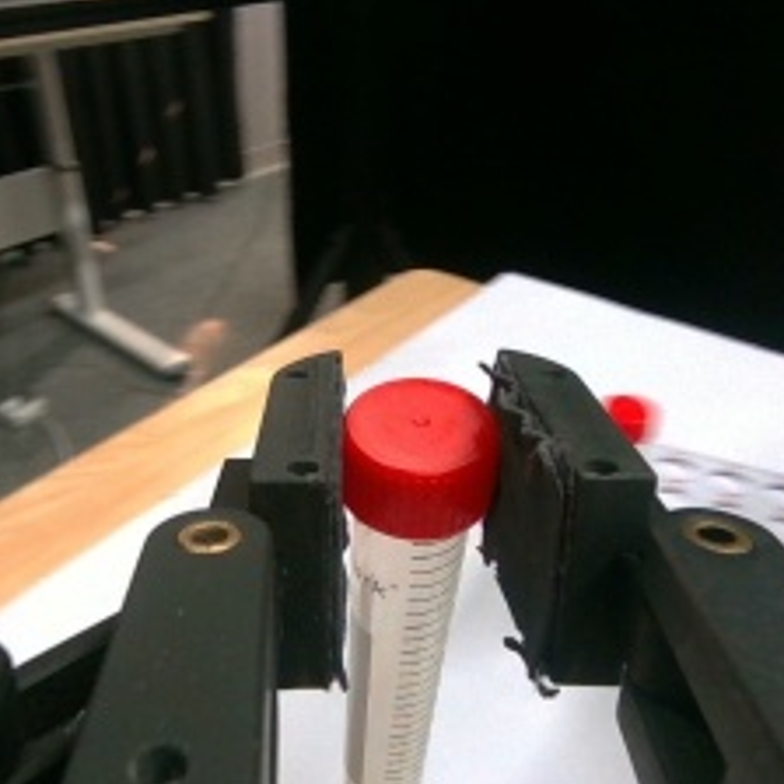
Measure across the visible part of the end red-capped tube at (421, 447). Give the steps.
Actual size ≈ 2.0 cm
Opposite edges: (421, 379), (421, 537)
Size in pixels = 537 − 379 = 158 px
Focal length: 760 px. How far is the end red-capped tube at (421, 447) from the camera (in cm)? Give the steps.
Distance from the camera = focal length × actual size ÷ size in pixels = 760 × 2.0 ÷ 158 = 9.6 cm
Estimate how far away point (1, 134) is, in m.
2.004
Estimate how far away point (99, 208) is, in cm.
233.1
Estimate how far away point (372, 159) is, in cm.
157.6
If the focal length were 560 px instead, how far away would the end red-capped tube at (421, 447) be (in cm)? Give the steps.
Distance from the camera = focal length × actual size ÷ size in pixels = 560 × 2.0 ÷ 158 = 7.1 cm
